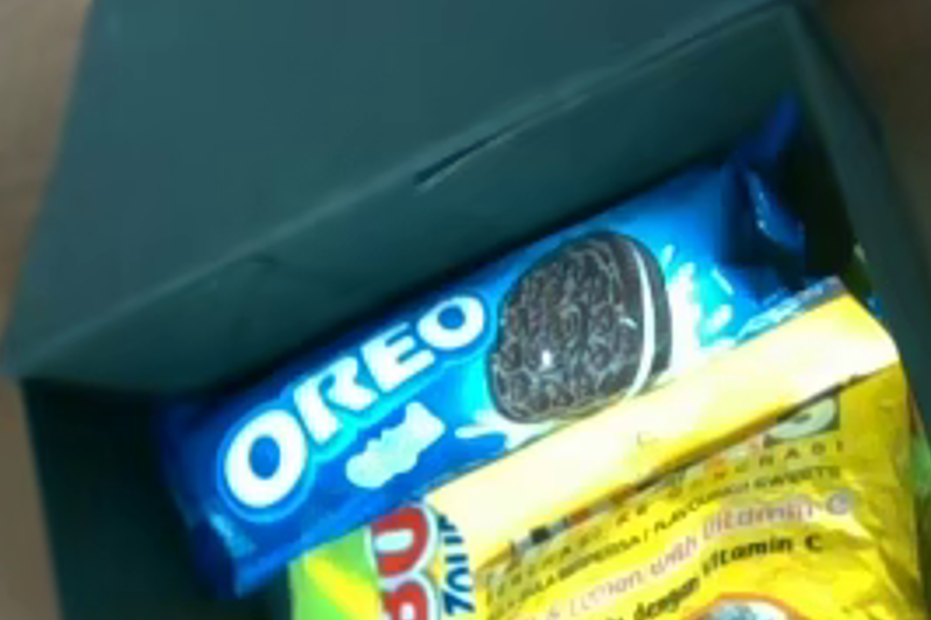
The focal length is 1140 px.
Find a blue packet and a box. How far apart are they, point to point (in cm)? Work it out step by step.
Blue packet: pixel (663, 281), depth ≈ 22.3 cm
Box: pixel (453, 19), depth ≈ 23.8 cm
Difference in the image plane ≈ 7.0 cm
Depth difference = 23.8 - 22.3 = 1.5 cm
Distance = √(difference in the image plane² + depth difference²) = √(7.0² + 1.5²) = 7.2 cm
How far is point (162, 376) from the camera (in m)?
0.288
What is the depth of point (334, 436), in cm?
26.9
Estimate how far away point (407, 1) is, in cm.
25.0
